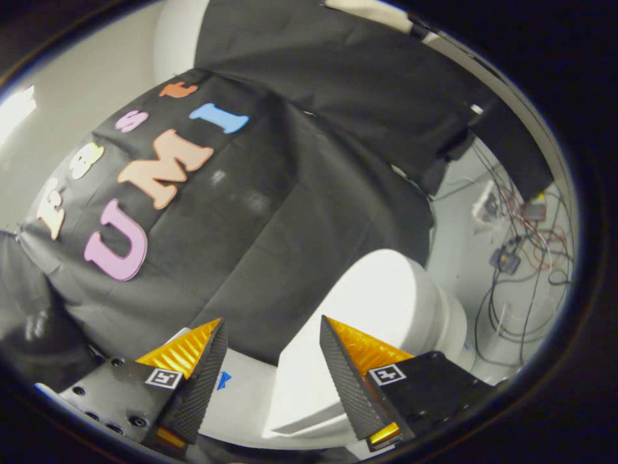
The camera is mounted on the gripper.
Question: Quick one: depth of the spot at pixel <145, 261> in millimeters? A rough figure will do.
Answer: ~586 mm

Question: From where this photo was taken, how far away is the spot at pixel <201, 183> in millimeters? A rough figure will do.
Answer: ~736 mm

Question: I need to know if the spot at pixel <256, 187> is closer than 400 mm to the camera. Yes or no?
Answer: no

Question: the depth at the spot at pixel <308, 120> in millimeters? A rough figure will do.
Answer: ~959 mm

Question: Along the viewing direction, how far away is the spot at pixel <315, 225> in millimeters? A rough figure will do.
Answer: ~849 mm

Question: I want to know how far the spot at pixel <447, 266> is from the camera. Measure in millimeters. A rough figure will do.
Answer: ~735 mm

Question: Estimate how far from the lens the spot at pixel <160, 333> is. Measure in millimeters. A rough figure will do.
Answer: ~527 mm

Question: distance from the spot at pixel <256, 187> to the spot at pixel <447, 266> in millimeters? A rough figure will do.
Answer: ~873 mm

